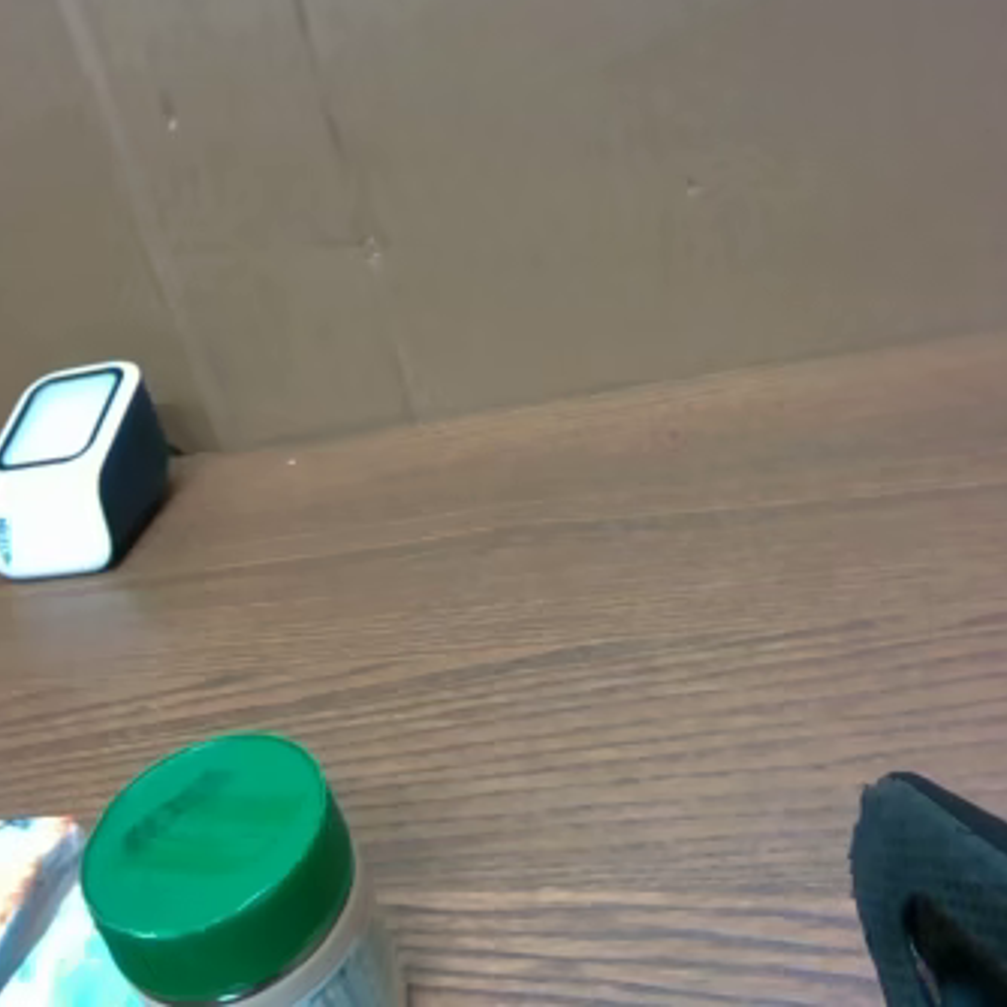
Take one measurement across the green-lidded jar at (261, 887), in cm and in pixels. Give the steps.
Actual size ≈ 6.2 cm
Opposite edges: (106, 945), (354, 853)
Apparent size = √((354 − 106)² + (945 − 853)²) = 265 px
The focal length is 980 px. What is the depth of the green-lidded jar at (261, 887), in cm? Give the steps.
Depth = focal length × actual size ÷ apparent size = 980 × 6.2 ÷ 265 = 22.9 cm
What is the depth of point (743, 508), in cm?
46.7
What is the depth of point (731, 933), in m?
0.276
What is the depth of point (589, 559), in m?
0.462
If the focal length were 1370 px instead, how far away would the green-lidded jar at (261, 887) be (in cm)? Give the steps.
Depth = focal length × actual size ÷ apparent size = 1370 × 6.2 ÷ 265 = 32.1 cm
